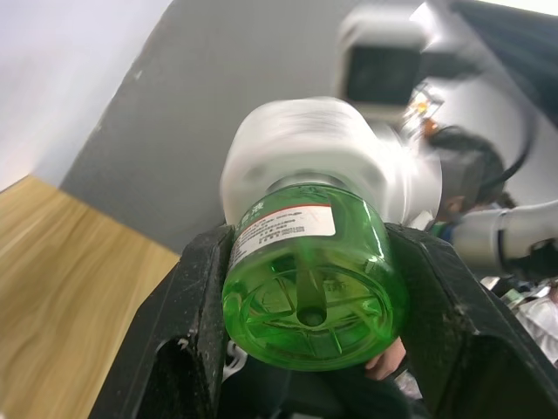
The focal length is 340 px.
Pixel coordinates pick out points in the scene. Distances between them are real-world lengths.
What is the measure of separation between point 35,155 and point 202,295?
507mm

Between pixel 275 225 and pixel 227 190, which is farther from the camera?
pixel 227 190

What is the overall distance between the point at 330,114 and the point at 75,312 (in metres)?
0.370

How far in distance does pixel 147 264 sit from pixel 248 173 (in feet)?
1.456

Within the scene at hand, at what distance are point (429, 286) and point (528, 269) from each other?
0.241 metres

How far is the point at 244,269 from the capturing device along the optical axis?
2.85 inches

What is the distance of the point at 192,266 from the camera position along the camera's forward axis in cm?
7.3

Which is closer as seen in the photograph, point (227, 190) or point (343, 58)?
point (227, 190)

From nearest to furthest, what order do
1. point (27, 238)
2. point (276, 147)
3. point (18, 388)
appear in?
point (276, 147)
point (18, 388)
point (27, 238)

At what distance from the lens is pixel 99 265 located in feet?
1.445

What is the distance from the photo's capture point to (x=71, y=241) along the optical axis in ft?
1.446

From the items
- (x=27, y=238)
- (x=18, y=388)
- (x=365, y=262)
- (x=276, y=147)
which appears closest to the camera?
(x=365, y=262)

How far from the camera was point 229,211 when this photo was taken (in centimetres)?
11.1

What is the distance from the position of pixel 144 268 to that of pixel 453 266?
1.580 feet

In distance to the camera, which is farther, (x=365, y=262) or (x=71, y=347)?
(x=71, y=347)

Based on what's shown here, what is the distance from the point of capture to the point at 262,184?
0.345 ft

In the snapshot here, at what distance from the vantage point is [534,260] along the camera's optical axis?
246mm

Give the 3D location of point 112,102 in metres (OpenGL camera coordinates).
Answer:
(-0.302, 0.188, -0.642)

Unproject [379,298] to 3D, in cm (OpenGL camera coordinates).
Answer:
(2.2, -2.0, -7.3)

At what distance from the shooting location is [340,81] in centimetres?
17.8

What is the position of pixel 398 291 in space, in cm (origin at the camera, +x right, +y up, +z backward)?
(2.6, -1.8, -7.3)

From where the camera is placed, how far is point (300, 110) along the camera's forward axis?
11.7 centimetres

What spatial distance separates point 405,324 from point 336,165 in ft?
0.151
